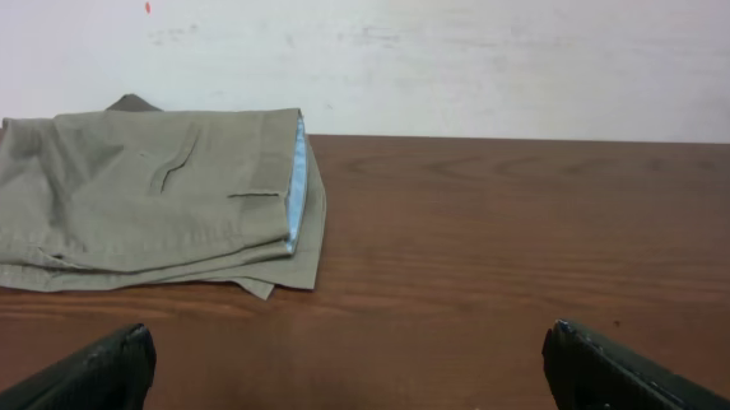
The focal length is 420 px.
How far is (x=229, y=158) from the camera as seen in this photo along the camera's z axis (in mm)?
410

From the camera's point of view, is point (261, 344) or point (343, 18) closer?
point (261, 344)

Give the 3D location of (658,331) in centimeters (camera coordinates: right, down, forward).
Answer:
(23.2, 10.0, 33.4)

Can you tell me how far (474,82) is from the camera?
58.3 centimetres

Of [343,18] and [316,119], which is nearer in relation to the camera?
[343,18]

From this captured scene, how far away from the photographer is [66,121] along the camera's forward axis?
1.254ft

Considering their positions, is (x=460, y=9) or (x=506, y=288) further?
(x=460, y=9)

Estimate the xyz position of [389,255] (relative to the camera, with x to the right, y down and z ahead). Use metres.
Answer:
(0.022, 0.047, 0.387)

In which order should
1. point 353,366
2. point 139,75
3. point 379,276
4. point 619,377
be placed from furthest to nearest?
point 139,75
point 379,276
point 353,366
point 619,377

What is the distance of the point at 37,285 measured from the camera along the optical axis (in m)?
0.31

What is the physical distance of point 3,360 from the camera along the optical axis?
26.2 centimetres

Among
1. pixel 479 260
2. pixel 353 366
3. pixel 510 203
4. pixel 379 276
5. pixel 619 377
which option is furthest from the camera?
pixel 510 203

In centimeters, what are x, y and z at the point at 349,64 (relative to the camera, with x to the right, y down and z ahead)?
(-2.1, -18.9, 55.0)

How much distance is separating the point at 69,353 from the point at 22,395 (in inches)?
10.55

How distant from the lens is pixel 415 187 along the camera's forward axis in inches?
19.60

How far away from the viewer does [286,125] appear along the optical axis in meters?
0.44

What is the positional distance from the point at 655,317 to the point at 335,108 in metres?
0.43

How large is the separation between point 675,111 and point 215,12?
68.6 cm

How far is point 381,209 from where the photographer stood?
1.481ft

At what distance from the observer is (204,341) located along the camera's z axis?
0.29 meters

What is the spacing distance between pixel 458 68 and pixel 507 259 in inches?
11.67

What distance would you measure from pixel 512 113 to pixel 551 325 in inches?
14.75

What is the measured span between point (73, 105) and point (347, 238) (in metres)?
0.43
